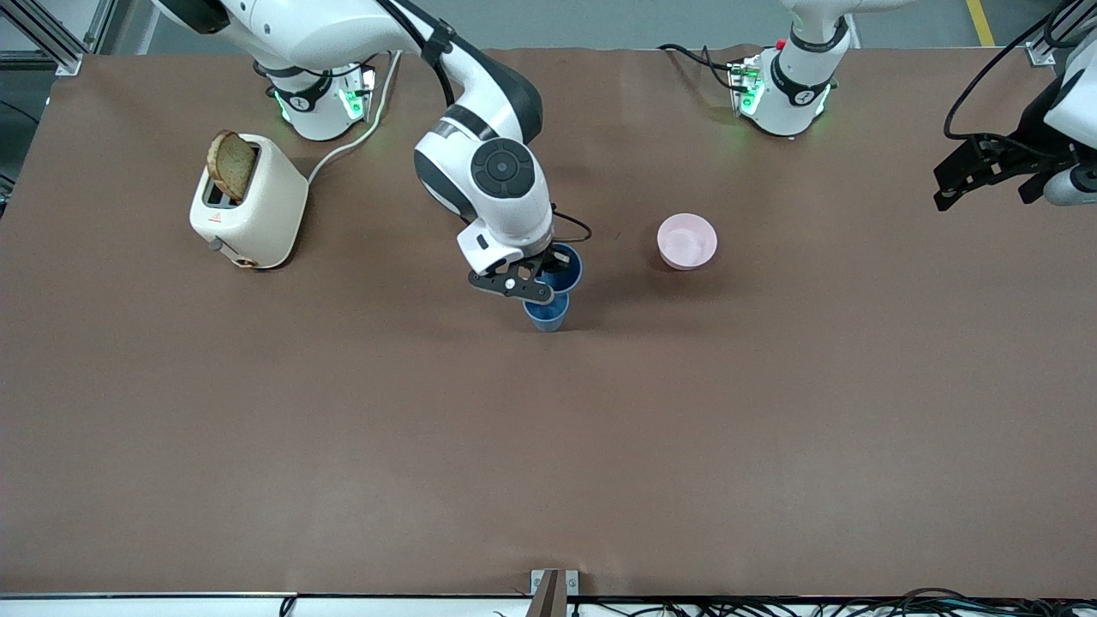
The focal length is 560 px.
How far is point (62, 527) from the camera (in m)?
1.008
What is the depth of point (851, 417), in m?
1.053
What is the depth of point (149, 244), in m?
1.214
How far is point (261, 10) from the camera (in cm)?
59.7
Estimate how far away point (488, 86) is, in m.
0.663
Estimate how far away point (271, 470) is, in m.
1.042
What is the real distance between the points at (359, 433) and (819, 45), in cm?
112.9
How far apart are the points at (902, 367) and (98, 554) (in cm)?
151.1
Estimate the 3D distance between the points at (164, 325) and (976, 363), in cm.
160.7
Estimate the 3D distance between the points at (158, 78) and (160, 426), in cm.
85.9
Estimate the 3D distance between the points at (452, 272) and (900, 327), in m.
0.903
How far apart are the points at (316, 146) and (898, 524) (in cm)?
139.7
